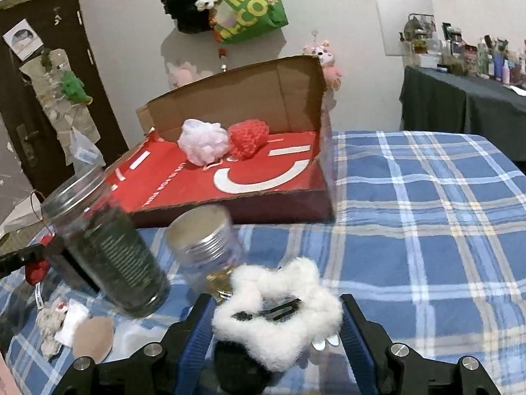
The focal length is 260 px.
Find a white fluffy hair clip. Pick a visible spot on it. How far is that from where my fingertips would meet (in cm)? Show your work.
Where the fingertips would meet: at (276, 304), depth ≈ 12.9 cm
White fluffy hair clip: at (275, 344), depth ≈ 9.8 cm
Ahead = object depth - fingertip depth = 9.8 - 12.9 = -3.1 cm
Right of the fingertips ≈ -0.1 cm
Down from the fingertips ≈ 0.9 cm
Straight-line distance = √(ahead² + right² + down²) = √((-3.1)² + (-0.1)² + 0.9²) = 3.2 cm
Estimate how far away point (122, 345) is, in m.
0.17
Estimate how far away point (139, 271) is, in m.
0.18
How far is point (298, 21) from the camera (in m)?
0.92
